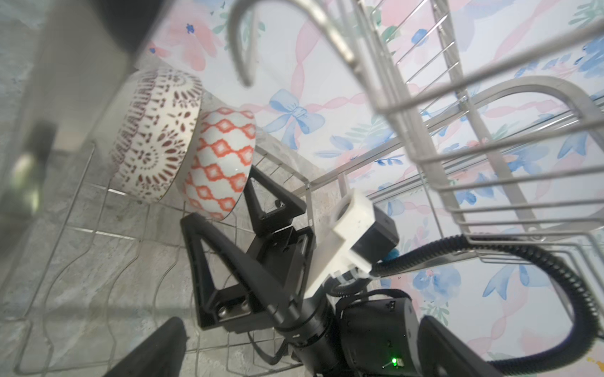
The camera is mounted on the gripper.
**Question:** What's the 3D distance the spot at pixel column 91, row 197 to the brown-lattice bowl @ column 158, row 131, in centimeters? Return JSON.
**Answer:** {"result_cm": 14.6}

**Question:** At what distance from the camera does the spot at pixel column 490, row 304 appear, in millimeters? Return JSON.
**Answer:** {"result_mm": 634}

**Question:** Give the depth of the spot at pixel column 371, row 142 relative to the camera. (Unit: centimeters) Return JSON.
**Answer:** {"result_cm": 65.3}

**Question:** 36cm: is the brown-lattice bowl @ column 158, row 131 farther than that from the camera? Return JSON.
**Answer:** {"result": false}

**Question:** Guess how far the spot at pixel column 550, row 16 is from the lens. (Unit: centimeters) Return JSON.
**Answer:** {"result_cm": 42.1}

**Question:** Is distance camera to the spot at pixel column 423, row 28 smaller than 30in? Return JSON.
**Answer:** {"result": true}

